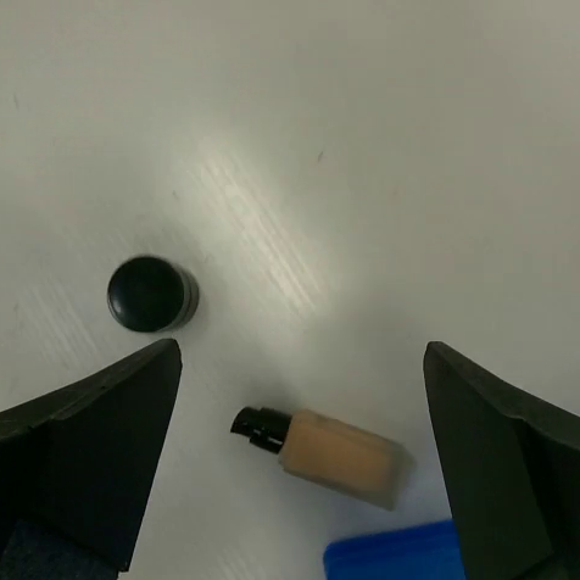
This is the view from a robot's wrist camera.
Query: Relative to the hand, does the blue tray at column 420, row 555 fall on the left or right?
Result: right
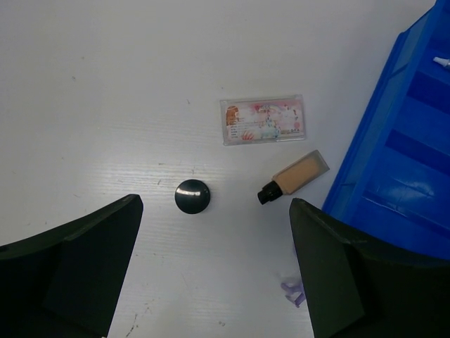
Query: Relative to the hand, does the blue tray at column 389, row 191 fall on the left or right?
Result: right
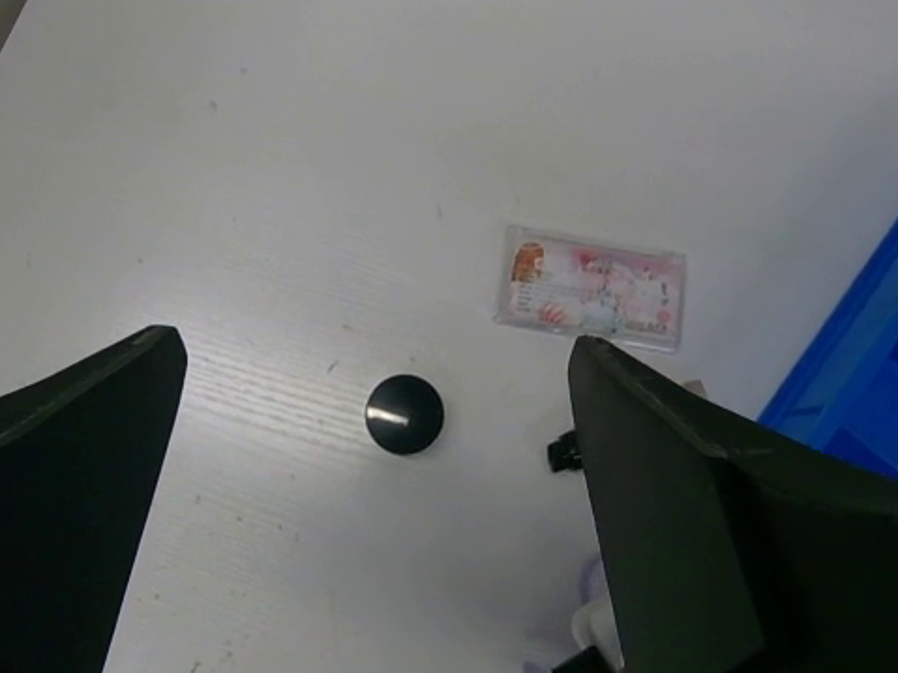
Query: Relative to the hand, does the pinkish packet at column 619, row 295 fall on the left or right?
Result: right
